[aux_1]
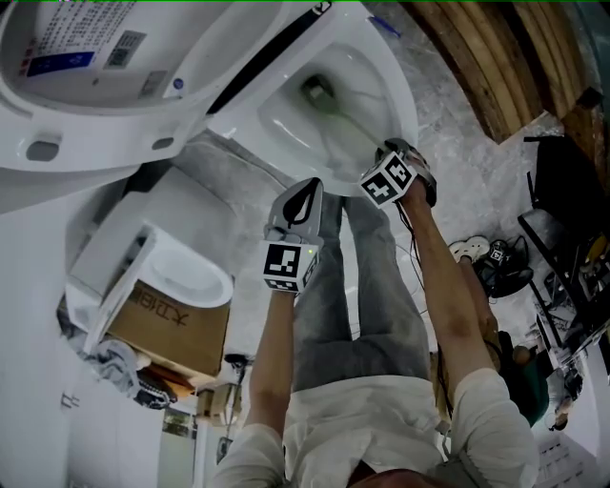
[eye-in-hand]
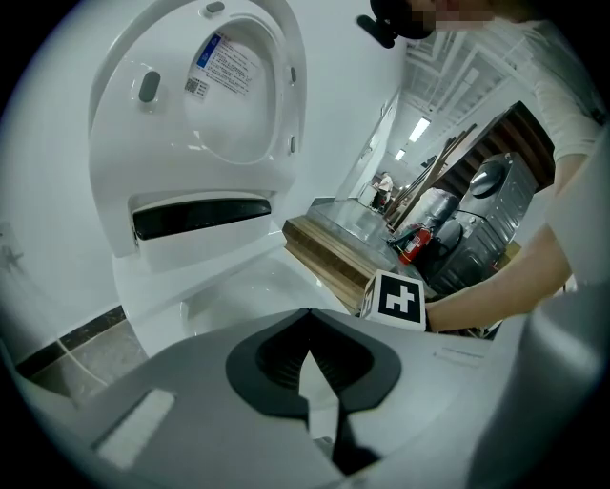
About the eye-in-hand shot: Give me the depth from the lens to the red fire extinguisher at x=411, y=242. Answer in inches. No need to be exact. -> 50 inches
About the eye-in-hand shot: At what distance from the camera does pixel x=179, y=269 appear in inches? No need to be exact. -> 7 inches
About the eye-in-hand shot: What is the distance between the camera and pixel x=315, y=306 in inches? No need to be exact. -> 14 inches
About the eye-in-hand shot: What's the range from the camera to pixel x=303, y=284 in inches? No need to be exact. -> 15 inches
